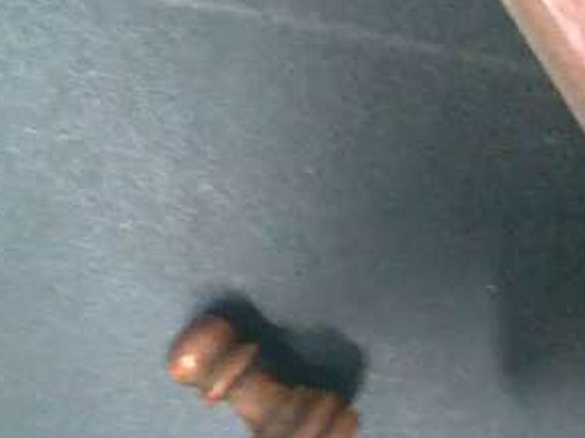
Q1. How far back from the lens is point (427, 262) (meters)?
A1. 0.107 m

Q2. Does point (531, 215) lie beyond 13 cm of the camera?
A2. no

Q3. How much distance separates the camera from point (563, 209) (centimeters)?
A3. 10.2 cm

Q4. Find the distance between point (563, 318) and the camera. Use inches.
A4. 4.2 in

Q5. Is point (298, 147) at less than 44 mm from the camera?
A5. no

